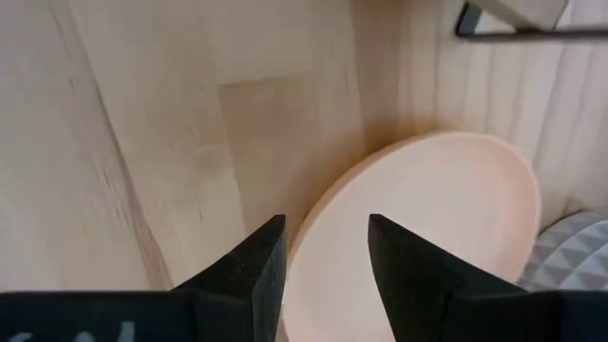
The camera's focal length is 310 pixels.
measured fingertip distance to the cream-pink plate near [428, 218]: 12 centimetres
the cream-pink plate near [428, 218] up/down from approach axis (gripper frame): down by 5 centimetres
